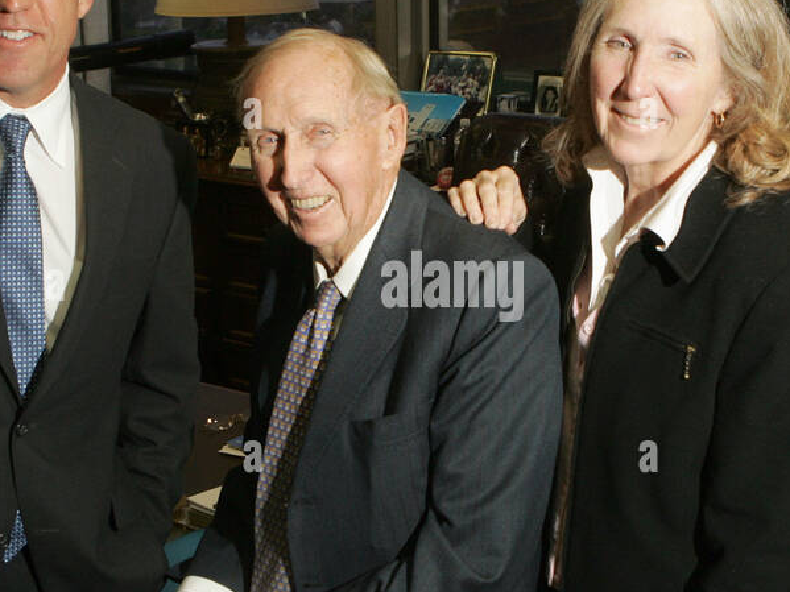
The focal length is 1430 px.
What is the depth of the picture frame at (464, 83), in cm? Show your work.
Endpoints: (421, 82), (493, 82)
Physical size ~ 23.6 cm
Size in pixels = 493 - 421 = 72 px
Distance from the camera = focal length * physical size / size in pixels = 1430 * 23.6 / 72 = 468.7 cm
